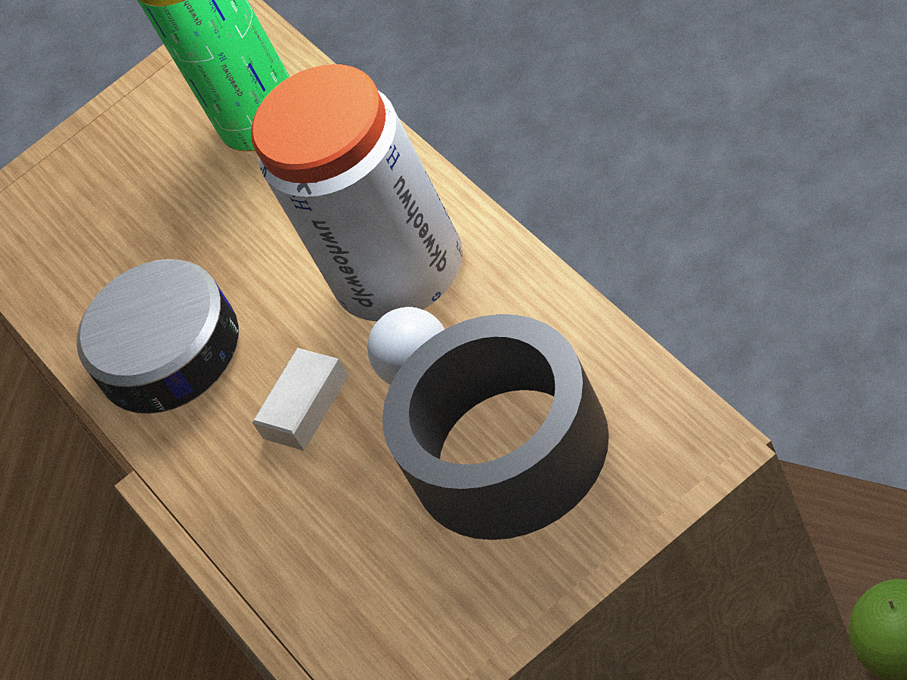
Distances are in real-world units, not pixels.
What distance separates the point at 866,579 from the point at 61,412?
638 mm

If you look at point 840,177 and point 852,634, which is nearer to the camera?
point 852,634

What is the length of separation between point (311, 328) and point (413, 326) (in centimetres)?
9.6

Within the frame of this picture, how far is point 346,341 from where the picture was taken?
1346 millimetres

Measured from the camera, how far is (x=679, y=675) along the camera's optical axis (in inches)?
50.19

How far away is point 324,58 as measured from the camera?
1482 millimetres

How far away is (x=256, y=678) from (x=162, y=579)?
0.173 m

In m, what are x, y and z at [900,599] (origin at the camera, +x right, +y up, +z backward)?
(0.321, -0.187, -1.792)

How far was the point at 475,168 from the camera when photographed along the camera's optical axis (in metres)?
3.537

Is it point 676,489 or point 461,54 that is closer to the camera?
point 676,489

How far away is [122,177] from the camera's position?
1.478 m

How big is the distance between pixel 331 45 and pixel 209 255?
2.397 metres

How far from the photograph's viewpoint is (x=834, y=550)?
6.280 ft

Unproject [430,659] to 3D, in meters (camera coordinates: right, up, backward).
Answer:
(-0.011, -0.155, -1.209)

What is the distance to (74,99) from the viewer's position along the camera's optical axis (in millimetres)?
3896

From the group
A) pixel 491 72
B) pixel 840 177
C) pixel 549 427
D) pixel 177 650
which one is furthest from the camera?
pixel 491 72

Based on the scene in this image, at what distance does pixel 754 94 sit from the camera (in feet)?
11.321
